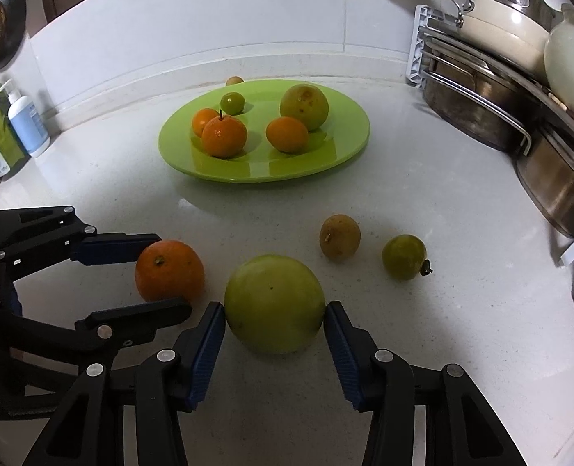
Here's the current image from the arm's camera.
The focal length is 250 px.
Between the small green fruit @ 404,256 and the point at 134,47, which is further from where the shot was taken?
The point at 134,47
Can you tell if the point at 222,298 is closer to the camera than the large green fruit @ 275,304? Return a boolean.
False
I need to know which of the small brown fruit @ 235,80 and the point at 213,221 is farther from the camera.
The small brown fruit @ 235,80
Between the small green fruit @ 404,256 and the large green fruit @ 275,304, what's the distance, in centimetres?
8.3 centimeters
Of the two, the point at 305,118 and the point at 71,208, which one is farther back?
The point at 305,118
I need the actual distance from the point at 134,47 to the small brown fruit @ 235,80, not the on-screen one. Report lengths in centimetres.
20.8 centimeters
is the point at 353,261 closer than 9 centimeters to the camera
Return a boolean.
False
Give the depth of the point at 475,316 relative to the camera. Report lengths in centimetres.
12.9 centimeters
